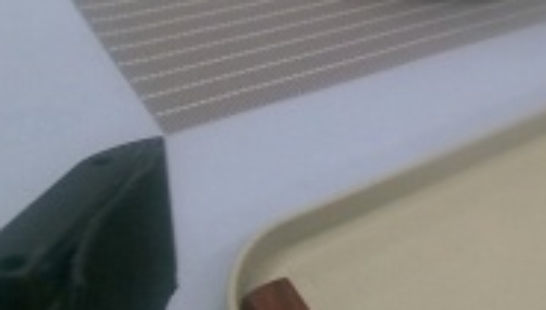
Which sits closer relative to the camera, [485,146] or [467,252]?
[467,252]

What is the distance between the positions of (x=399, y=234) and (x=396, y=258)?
1.1cm

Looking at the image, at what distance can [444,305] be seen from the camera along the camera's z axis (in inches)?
7.96

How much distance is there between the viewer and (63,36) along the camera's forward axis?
1.009ft

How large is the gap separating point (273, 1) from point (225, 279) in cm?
17.9

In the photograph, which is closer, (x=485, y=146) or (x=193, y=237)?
(x=193, y=237)

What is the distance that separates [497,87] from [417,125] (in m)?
0.06

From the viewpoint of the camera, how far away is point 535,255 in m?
0.22

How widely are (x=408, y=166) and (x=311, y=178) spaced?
0.04m

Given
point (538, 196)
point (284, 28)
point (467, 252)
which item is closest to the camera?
point (467, 252)

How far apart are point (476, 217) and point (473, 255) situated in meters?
0.02

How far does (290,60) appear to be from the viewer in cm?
30.6

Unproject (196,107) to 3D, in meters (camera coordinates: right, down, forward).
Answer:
(-0.031, -0.020, 0.276)

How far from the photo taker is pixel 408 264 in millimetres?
214

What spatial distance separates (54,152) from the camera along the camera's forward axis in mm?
252

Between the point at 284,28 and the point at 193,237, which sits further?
the point at 284,28

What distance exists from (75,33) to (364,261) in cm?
17.9

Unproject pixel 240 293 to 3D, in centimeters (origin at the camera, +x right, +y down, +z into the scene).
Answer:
(-0.9, 4.1, 19.3)

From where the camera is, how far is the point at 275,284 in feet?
0.62

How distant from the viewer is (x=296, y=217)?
0.694ft

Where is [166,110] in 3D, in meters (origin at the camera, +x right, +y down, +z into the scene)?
(-0.043, -0.018, 0.274)

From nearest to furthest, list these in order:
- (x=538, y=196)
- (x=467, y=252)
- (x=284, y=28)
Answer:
(x=467, y=252) → (x=538, y=196) → (x=284, y=28)

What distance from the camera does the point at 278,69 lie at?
11.80 inches
